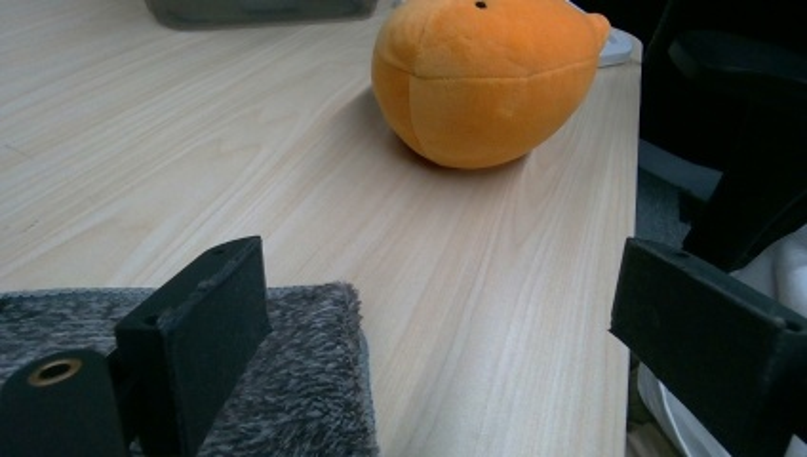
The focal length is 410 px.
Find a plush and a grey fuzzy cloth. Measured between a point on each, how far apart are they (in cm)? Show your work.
Plush: pixel (486, 61), depth: about 20.0 cm
Grey fuzzy cloth: pixel (295, 412), depth: about 13.1 cm
Difference across the image: about 15.8 cm
Depth difference = 20.0 - 13.1 = 6.9 cm
Straight-line distance = sqrt(difference across the image^2 + depth difference^2) = sqrt(15.8^2 + 6.9^2) = 17.2 cm
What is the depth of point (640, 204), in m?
1.38
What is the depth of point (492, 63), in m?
0.20
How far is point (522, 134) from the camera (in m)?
0.23
